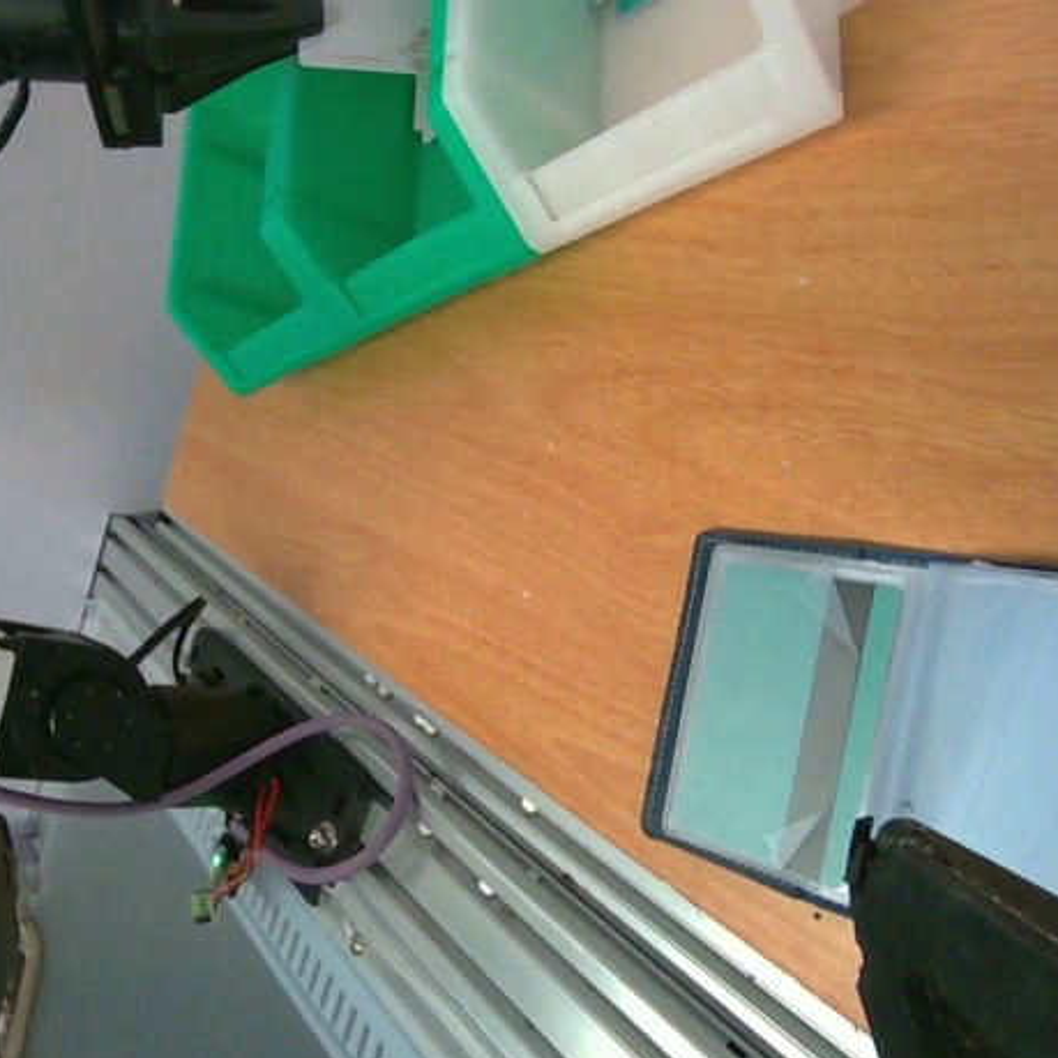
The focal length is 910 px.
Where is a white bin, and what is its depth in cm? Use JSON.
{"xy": [593, 109], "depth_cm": 36.6}
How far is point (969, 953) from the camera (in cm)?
7.3
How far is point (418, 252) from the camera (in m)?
0.380
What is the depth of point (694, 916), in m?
0.290
